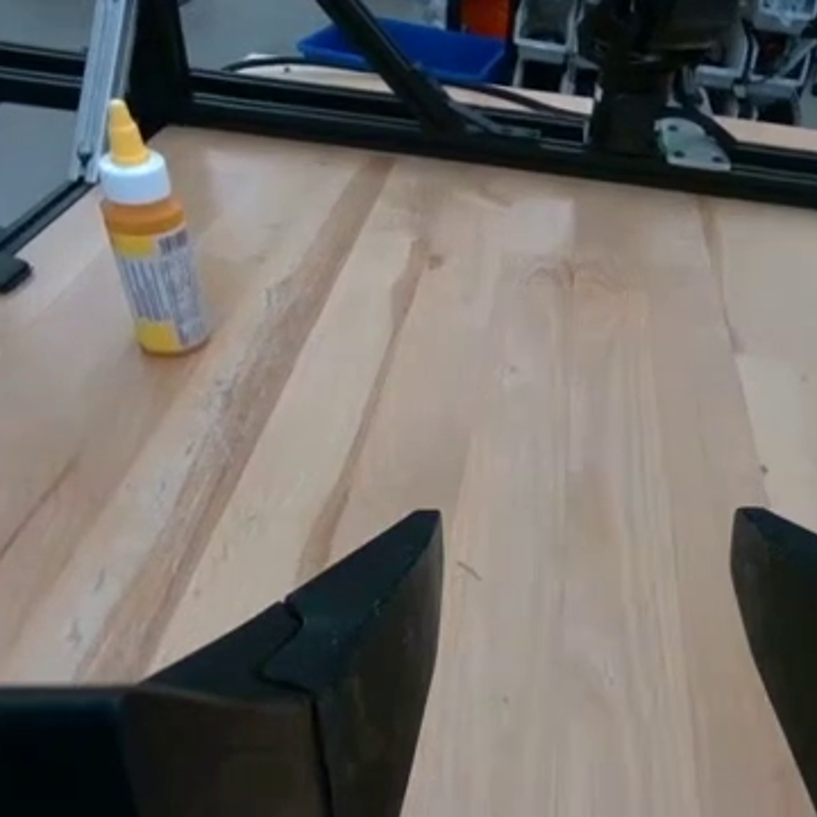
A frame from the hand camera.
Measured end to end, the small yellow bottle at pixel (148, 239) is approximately 0.118 metres.
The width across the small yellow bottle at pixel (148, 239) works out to 0.033 metres.
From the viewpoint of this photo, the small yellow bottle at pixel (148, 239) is 0.326 metres away.
